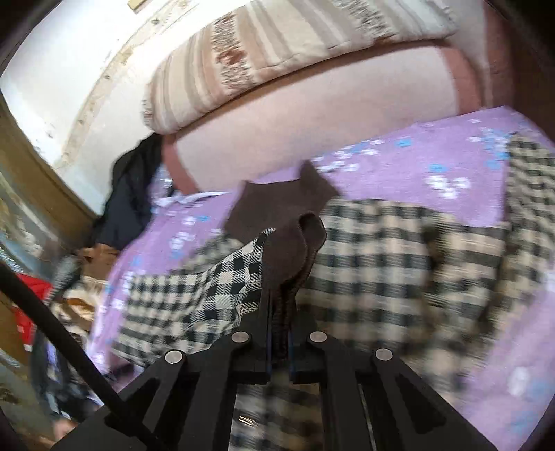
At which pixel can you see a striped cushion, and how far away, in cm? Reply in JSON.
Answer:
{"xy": [278, 56], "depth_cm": 25.9}

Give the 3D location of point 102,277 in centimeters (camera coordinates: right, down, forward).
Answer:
(-51.2, 11.5, 47.2)

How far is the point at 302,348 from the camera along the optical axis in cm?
7.2

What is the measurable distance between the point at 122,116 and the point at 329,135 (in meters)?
0.79

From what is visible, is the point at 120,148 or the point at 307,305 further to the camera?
the point at 120,148

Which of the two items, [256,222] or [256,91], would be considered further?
[256,91]

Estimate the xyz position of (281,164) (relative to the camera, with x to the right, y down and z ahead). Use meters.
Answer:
(0.015, -0.149, 0.408)

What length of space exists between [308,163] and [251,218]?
0.10 meters

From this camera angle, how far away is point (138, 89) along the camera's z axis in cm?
49.4

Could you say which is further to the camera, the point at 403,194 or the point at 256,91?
the point at 256,91

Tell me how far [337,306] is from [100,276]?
0.65 metres

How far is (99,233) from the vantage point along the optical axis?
19.29 inches

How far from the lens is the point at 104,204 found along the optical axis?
1.937 feet

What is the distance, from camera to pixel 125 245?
0.48m

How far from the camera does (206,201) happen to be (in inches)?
18.11

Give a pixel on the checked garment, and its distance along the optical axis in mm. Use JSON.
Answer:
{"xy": [382, 260], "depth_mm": 172}

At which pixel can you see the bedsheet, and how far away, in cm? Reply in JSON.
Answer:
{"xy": [399, 163], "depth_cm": 24.3}

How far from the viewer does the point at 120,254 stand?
0.46m

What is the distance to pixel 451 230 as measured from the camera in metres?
0.14

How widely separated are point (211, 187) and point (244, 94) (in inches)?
8.99
